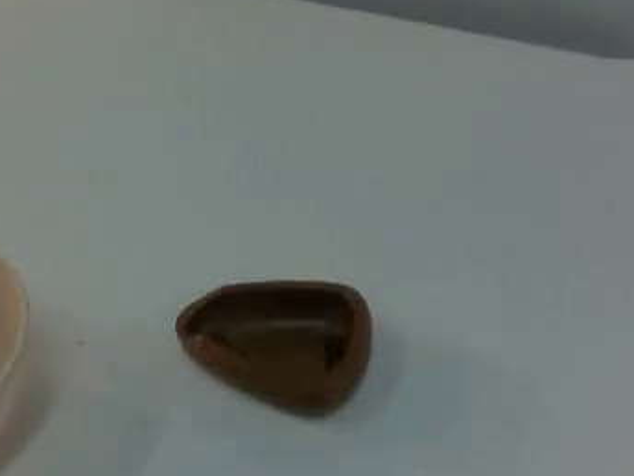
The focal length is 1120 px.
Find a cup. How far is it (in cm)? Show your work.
Pixel: (277, 344)
Endpoints: (183, 348), (371, 348)
Size in the image = 371 - 183 = 188 px
True size ≈ 8.9 cm
Distance = focal length * true size / size in the image = 1120 * 8.9 / 188 = 53.0 cm
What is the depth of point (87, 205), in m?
0.64
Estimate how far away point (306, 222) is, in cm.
62.2
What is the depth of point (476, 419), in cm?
52.0
